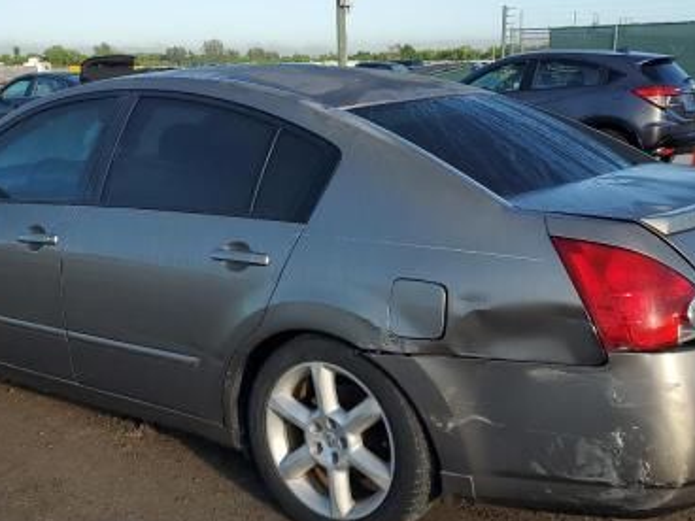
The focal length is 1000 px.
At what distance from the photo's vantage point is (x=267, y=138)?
11.7 ft

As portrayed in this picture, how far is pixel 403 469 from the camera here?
314 centimetres

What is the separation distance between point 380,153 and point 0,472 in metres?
2.03

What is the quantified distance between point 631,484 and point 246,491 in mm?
1529

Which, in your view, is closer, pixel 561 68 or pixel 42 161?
pixel 42 161

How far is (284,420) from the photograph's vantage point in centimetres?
343

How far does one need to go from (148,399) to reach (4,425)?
1.04m

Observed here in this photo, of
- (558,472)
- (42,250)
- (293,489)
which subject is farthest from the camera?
(42,250)

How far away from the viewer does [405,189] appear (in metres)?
3.19

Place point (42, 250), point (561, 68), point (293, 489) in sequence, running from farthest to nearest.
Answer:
1. point (561, 68)
2. point (42, 250)
3. point (293, 489)

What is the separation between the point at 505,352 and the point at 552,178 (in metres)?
0.83

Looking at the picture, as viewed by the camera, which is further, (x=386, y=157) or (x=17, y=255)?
(x=17, y=255)

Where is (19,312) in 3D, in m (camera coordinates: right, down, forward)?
(-1.39, 0.22, 4.19)

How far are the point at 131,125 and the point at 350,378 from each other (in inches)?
57.9

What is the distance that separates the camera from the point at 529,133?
12.7 ft

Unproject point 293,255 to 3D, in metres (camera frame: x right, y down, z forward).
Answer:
(-0.18, -0.02, 3.29)

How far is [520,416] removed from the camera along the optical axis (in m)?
2.92

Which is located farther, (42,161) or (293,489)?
(42,161)

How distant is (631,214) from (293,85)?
1.45 m

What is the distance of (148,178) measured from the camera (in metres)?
3.84

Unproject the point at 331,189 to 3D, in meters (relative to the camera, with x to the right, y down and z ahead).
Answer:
(-0.05, -0.23, 3.32)

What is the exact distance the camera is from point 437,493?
318 centimetres

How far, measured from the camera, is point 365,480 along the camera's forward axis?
11.2ft
